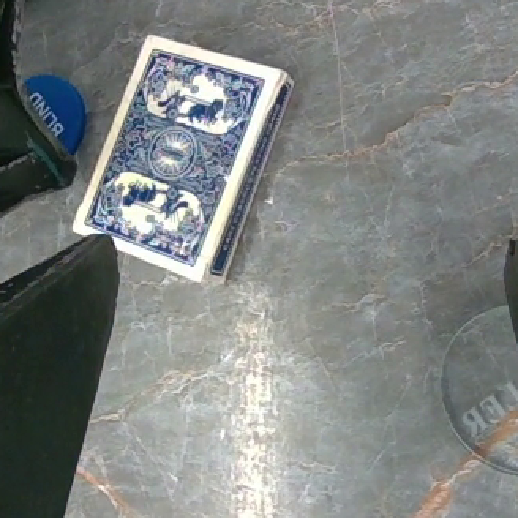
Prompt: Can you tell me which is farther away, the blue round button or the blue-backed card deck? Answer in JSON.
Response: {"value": "blue round button"}

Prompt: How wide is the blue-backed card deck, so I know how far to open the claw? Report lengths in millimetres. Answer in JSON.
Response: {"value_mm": 66}

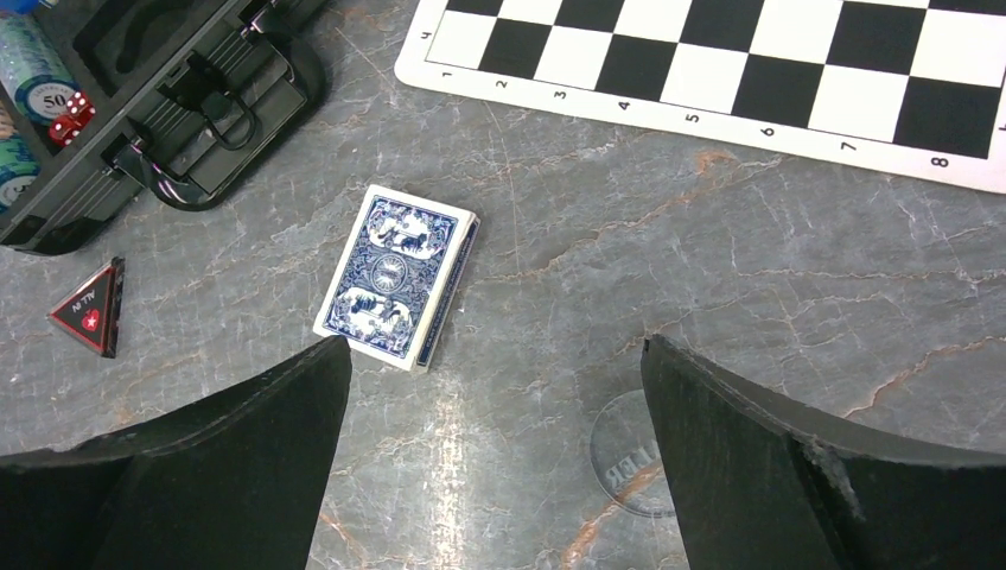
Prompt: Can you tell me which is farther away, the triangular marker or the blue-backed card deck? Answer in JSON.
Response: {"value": "triangular marker"}

